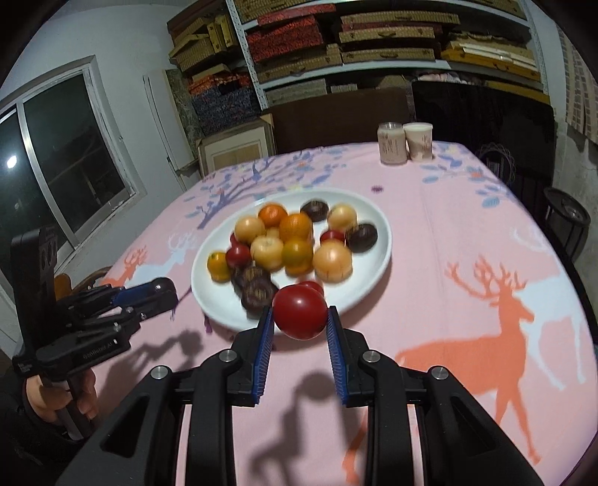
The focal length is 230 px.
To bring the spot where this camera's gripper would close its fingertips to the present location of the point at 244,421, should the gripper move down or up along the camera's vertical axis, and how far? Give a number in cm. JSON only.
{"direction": "down", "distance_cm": 10.9}

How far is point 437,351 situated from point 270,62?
1.540m

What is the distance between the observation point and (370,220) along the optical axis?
11.47 inches

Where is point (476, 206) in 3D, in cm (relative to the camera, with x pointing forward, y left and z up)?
(28.2, -28.0, 7.8)

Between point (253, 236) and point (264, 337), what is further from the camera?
point (253, 236)

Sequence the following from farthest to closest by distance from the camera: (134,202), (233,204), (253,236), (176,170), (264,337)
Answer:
(176,170)
(134,202)
(233,204)
(253,236)
(264,337)

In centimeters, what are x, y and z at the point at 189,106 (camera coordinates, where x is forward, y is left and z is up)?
(138.4, 87.6, 117.0)

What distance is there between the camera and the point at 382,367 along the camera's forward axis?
0.234 feet

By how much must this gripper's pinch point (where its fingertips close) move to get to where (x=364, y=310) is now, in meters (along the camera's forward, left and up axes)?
(0.091, -0.063, -0.019)

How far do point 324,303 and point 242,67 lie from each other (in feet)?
7.207

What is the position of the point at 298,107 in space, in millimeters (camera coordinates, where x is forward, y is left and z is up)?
(1188, 15, 895)

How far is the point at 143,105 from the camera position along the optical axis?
1045 millimetres

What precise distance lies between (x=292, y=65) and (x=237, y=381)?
1.487m

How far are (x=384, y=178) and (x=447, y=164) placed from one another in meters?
0.166

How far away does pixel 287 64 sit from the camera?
1011 millimetres

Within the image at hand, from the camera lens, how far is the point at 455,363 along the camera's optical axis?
14.8 cm

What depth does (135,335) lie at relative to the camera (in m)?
0.260

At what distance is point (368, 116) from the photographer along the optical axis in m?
1.102

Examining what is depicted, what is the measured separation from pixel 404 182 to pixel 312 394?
39.0 cm

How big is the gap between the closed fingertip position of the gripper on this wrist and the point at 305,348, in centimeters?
9.1

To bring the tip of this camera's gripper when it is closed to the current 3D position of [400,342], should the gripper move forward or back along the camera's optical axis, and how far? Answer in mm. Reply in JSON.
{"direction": "forward", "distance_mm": 53}

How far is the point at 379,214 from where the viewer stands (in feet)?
0.911

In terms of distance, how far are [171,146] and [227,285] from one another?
5.230 feet

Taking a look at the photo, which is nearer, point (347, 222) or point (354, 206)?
point (347, 222)

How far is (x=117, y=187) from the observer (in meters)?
1.110

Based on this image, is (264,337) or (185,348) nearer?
(264,337)

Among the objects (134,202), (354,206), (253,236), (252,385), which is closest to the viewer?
(252,385)
